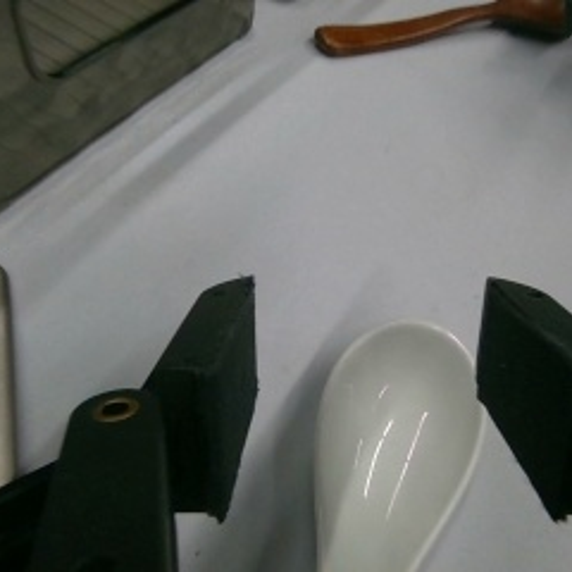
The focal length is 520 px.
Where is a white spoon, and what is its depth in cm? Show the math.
Position in the image: (396, 434)
Edge pixels: (315, 446), (480, 446)
Apparent size = 480 - 315 = 165 px
Real size ≈ 4.8 cm
Distance = focal length * real size / apparent size = 520 * 4.8 / 165 = 15.1 cm
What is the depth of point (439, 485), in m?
0.142
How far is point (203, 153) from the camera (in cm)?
18.6
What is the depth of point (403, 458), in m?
0.144
